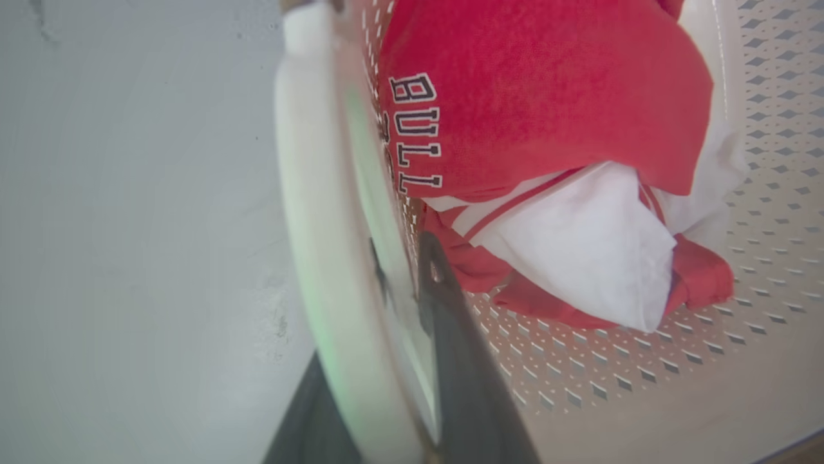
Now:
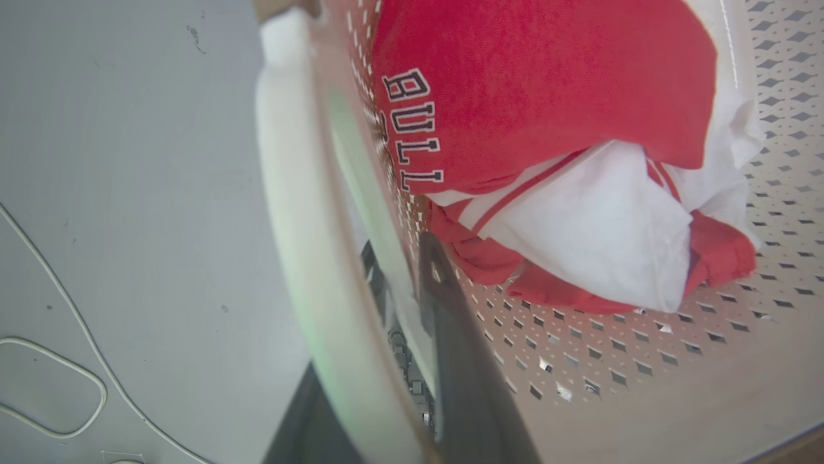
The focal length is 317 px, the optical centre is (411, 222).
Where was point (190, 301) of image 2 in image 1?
out of view
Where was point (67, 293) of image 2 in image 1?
out of view
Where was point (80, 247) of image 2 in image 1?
out of view
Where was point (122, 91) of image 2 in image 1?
out of view
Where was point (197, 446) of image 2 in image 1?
out of view
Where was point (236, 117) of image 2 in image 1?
[107, 185]
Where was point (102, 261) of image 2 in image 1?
out of view
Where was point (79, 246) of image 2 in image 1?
out of view
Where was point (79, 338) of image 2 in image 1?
out of view
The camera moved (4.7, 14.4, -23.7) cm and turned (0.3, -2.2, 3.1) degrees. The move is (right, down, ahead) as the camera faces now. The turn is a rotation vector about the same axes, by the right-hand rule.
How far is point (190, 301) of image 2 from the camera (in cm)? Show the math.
In image 1: out of view, so can't triangulate
Depth by eye ≈ 52.5 cm
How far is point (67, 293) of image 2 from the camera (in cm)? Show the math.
In image 1: out of view, so can't triangulate
Depth by eye ≈ 49.7 cm
